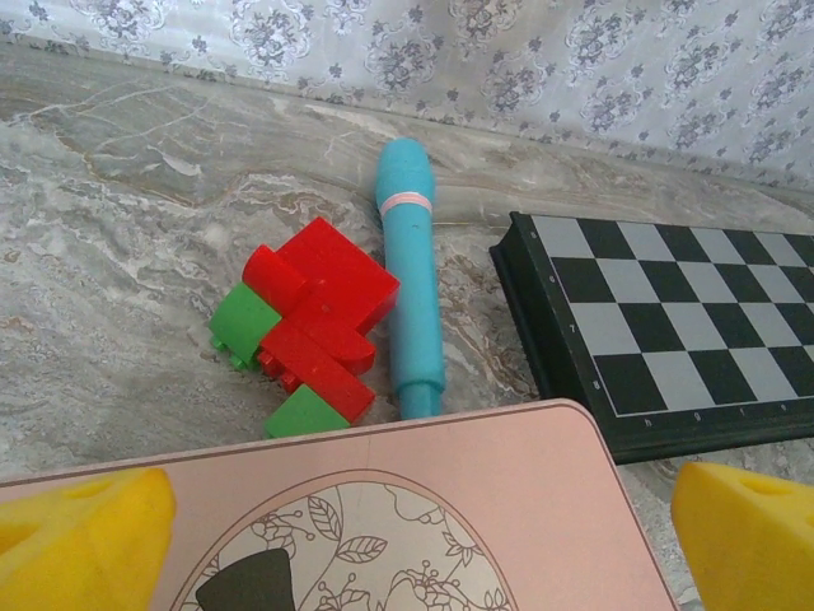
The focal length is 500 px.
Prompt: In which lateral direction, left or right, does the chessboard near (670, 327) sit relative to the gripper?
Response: Right.

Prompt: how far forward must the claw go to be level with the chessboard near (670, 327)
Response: 9.4 in along the approach axis.

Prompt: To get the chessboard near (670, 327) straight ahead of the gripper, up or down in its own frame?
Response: Move the gripper down.

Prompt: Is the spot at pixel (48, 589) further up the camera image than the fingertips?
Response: No.

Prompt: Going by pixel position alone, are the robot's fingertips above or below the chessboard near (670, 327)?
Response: In the camera image, the robot's fingertips are below the chessboard near (670, 327).

